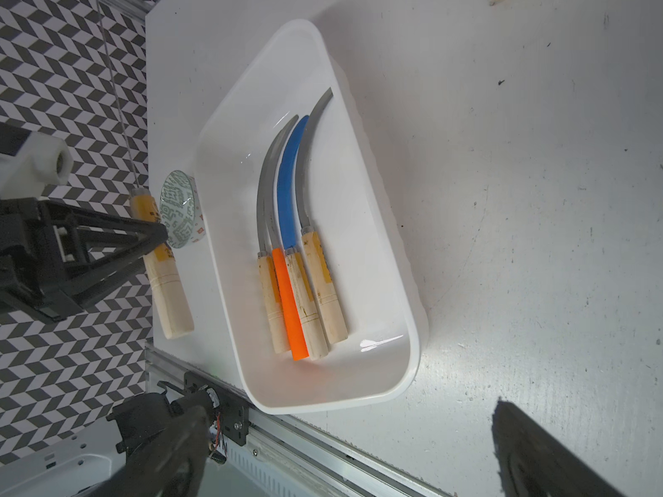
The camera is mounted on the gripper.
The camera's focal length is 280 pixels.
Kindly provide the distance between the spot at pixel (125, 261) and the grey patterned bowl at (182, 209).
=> 29.4 centimetres
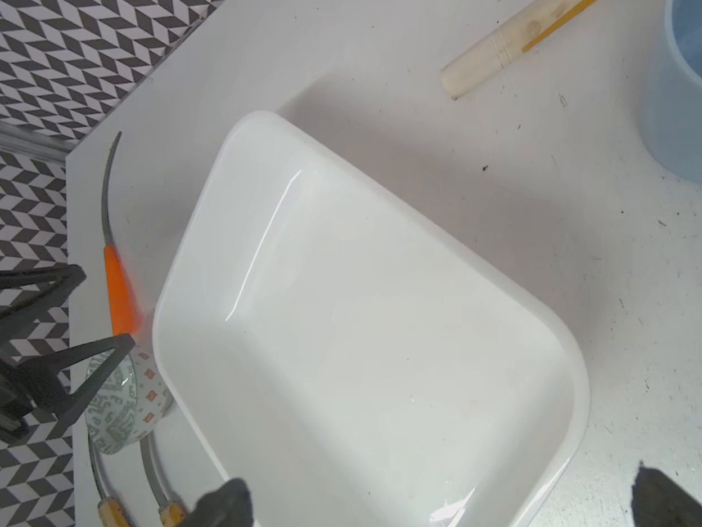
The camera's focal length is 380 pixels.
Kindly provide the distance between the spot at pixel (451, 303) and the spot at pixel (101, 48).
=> 62.2 centimetres
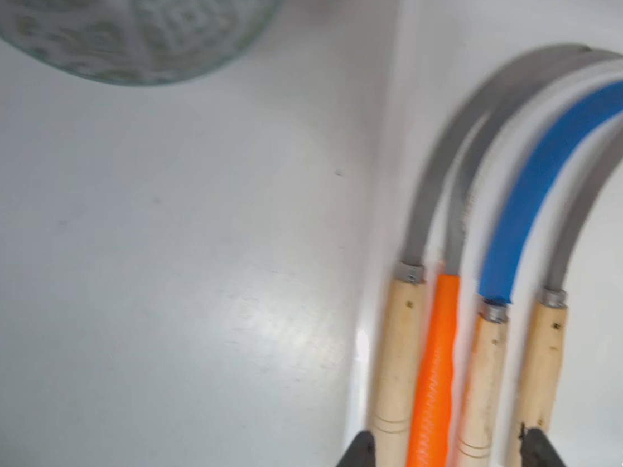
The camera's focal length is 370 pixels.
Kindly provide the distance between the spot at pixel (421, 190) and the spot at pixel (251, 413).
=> 16.3 centimetres
